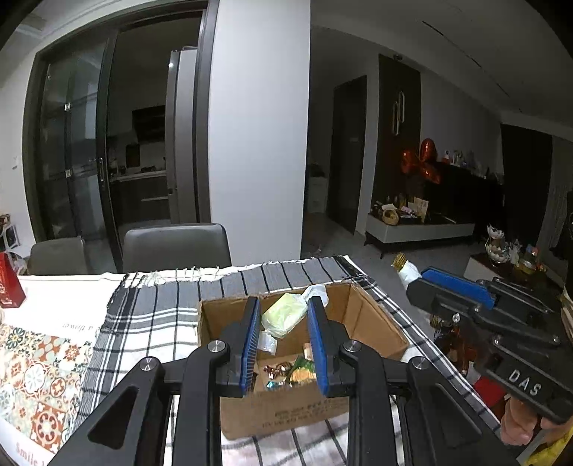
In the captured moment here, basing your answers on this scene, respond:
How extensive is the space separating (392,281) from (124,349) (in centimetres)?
203.1

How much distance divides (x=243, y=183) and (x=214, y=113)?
1.501 feet

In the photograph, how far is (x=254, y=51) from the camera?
103.0 centimetres

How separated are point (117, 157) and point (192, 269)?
3.56 meters

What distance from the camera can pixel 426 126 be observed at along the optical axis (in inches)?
89.50

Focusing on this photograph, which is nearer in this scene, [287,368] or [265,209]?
[287,368]

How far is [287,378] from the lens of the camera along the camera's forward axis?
1.019 ft

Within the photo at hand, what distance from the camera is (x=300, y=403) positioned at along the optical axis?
192 mm

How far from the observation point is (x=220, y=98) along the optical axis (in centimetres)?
110.3

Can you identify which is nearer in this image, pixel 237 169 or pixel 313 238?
pixel 237 169

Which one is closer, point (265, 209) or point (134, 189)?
point (265, 209)

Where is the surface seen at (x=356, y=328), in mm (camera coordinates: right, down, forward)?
(112, 150, 331)

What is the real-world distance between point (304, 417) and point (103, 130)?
5.572ft

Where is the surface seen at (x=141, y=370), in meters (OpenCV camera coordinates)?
(-0.050, 0.047, 0.057)

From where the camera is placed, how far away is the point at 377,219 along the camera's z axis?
2314 millimetres

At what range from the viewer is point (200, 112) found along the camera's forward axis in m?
1.11

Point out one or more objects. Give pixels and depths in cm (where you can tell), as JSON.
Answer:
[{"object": "open cardboard box", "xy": [376, 327], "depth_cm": 28.0}, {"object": "patterned cloth", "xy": [29, 380]}, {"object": "pale green wrapped snack", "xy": [283, 315], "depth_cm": 13.3}, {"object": "checked tablecloth", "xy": [156, 320], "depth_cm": 42.1}]

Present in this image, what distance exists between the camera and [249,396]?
16.2 cm
